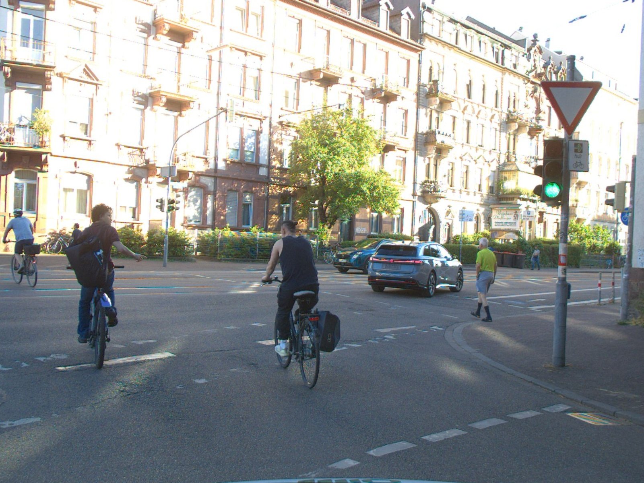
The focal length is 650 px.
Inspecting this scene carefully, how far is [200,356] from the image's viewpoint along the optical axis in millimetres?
8196

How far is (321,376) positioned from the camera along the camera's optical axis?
288 inches

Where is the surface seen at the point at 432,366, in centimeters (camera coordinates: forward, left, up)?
(865, -147, -158)

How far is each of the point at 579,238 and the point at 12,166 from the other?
1985 inches

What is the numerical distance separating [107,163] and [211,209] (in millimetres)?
6774

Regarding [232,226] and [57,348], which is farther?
[232,226]

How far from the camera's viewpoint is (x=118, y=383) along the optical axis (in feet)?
22.0

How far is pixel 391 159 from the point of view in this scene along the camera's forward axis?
48595mm

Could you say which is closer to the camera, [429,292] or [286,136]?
[429,292]

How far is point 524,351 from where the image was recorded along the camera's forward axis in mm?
10326

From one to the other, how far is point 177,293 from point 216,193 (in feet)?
72.9

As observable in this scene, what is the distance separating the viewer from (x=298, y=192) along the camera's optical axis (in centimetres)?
4206

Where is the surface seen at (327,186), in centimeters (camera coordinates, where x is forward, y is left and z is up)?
(3883, -33, 315)

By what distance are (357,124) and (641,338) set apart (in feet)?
95.6

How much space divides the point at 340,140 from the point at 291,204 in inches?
268

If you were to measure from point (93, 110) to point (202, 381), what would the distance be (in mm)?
28049

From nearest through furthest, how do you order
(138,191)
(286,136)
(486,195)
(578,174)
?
(138,191)
(286,136)
(486,195)
(578,174)

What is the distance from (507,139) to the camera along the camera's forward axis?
207 ft

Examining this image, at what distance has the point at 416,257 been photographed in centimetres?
1815

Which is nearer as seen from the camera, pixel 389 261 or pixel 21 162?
pixel 389 261

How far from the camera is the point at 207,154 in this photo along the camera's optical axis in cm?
3704

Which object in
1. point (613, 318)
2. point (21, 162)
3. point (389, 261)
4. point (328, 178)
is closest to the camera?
point (613, 318)

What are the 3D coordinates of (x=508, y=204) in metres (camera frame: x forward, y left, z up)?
(51.67, -14.79, 2.83)
